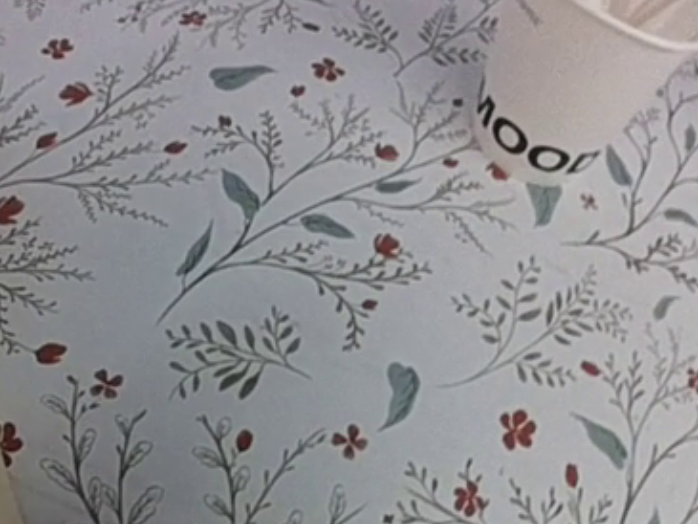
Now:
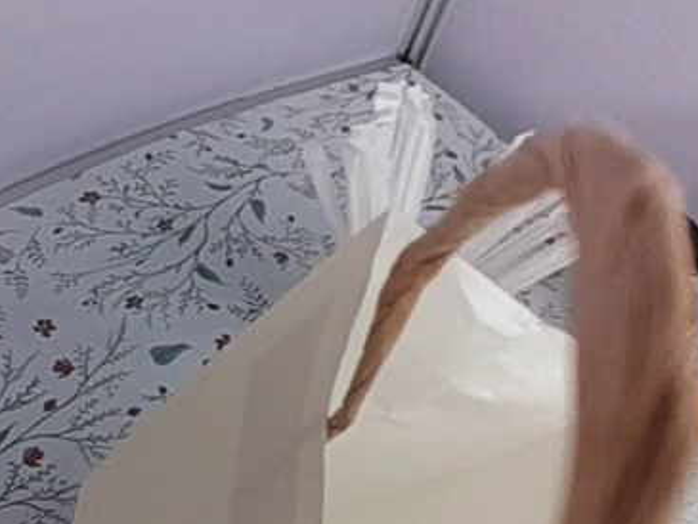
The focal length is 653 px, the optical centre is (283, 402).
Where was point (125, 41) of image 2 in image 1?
out of view
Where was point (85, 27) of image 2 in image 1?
out of view
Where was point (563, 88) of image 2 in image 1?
out of view
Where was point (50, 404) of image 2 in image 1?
[47, 139]
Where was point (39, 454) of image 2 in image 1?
[16, 206]
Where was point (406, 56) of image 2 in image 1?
out of view
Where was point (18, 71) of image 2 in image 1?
out of view
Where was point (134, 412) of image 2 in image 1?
[175, 148]
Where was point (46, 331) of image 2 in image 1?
[59, 53]
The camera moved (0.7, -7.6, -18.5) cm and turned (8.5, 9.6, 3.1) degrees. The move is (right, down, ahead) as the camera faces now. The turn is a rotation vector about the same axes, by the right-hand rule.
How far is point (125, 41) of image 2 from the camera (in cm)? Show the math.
Match in image 1: out of view, so can't triangulate
Estimated depth ≈ 50.7 cm
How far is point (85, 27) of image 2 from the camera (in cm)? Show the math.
Match in image 1: out of view, so can't triangulate
Estimated depth ≈ 46.5 cm
